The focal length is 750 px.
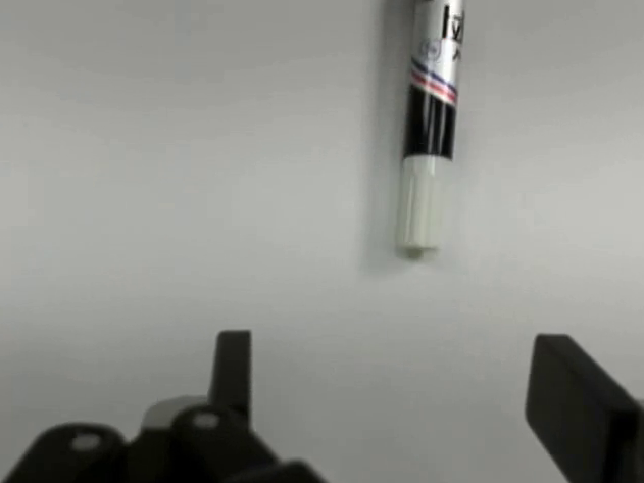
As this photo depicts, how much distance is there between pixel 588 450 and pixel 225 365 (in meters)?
0.069

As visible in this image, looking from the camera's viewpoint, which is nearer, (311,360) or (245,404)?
(245,404)

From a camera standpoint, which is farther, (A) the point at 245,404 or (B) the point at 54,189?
(B) the point at 54,189

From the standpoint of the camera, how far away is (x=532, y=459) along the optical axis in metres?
0.234

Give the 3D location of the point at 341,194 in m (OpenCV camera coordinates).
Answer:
(0.006, -0.015, 0.247)

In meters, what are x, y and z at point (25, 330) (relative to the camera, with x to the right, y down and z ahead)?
(-0.099, 0.030, 0.242)

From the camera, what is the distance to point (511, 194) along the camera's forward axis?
246mm

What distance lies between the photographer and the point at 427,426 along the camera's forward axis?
23.6 centimetres

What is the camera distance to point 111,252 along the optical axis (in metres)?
0.245

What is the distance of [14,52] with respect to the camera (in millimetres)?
255

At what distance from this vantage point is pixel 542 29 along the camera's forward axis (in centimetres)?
25.3

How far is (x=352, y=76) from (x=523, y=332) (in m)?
0.099

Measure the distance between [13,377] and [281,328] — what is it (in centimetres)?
9.1

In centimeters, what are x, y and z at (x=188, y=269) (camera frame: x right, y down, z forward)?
(-4.4, 0.9, 24.4)

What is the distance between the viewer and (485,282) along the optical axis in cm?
24.2

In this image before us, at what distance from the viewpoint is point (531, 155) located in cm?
24.7

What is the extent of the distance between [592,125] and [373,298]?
0.291 ft

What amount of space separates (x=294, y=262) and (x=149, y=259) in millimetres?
48

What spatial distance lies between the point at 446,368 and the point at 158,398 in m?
0.093

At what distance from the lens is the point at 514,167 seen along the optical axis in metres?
0.247
